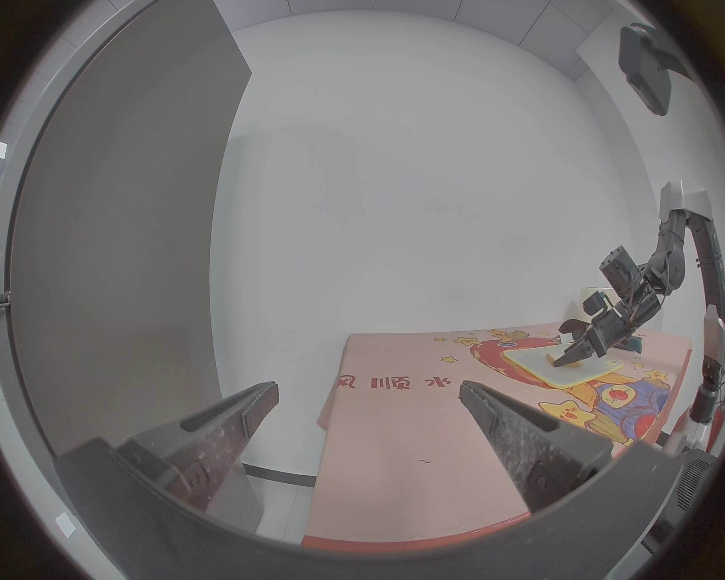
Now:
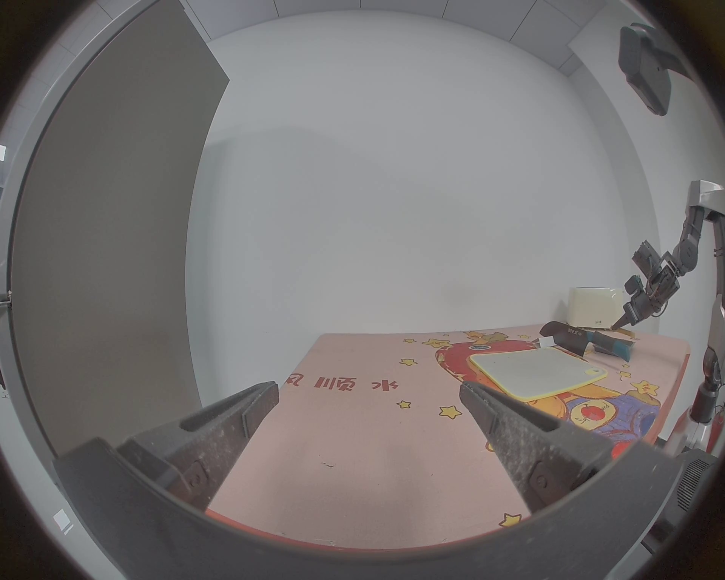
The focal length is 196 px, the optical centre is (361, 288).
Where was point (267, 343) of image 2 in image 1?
[293, 344]
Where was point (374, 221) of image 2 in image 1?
[403, 221]
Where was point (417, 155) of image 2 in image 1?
[441, 158]
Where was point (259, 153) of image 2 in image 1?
[283, 149]
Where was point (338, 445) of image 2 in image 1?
[423, 440]
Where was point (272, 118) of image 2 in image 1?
[294, 115]
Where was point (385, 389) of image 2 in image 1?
[440, 385]
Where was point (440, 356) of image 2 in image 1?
[475, 353]
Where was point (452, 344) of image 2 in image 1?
[481, 342]
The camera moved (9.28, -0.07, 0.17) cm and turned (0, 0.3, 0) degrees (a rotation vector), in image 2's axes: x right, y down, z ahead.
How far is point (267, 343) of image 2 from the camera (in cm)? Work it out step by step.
Same point in image 1: (293, 344)
Lens distortion: too large to triangulate
Depth by eye ≈ 63.6 cm
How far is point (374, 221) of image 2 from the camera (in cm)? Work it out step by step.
Same point in image 1: (403, 221)
Lens distortion: small
Without the rotation = (403, 221) rotated by (0, -0.3, 0) degrees = (402, 221)
Shift in x = 402 - 374 = 28 px
Pixels from centre = 402 - 361 = 41 px
Depth = (focal length × move right - pixels from centre × move ahead) / shift = (196 × 9.28 - 41 × 0.17) / 28 = (1818.88 - 6.97) / 28 = 1811.91 / 28 = 64.7 cm
